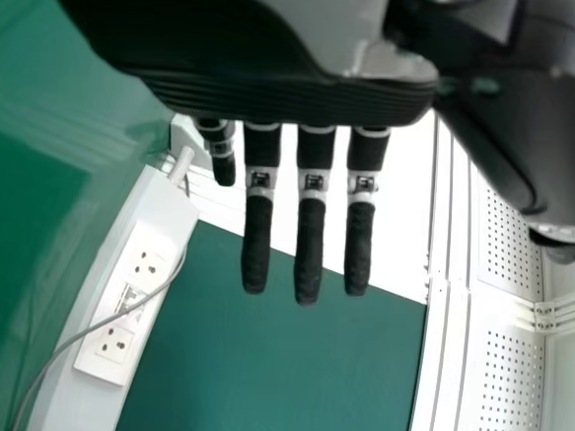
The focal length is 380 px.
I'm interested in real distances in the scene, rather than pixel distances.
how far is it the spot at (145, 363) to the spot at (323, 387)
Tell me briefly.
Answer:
0.235m
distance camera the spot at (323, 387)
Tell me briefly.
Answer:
That's 0.486m.
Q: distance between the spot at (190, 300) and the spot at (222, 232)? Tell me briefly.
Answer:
roughly 0.107m
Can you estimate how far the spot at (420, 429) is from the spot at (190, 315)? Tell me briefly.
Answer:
Around 0.370m.
